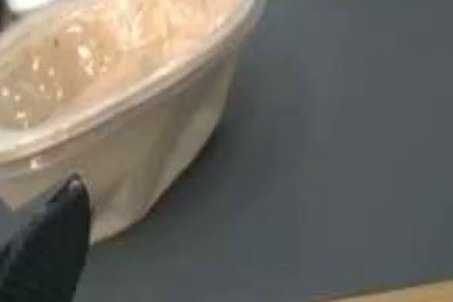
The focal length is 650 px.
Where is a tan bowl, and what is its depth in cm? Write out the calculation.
Position in the image: (120, 64)
Edge pixels: (37, 13), (197, 154)
Apparent size = √((197 - 37)² + (154 - 13)²) = 213 px
Physical size ≈ 12.5 cm
Depth = focal length × physical size / apparent size = 650 × 12.5 / 213 = 38.1 cm
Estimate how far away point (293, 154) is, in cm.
35.7
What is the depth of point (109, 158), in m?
0.29
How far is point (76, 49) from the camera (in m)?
0.40
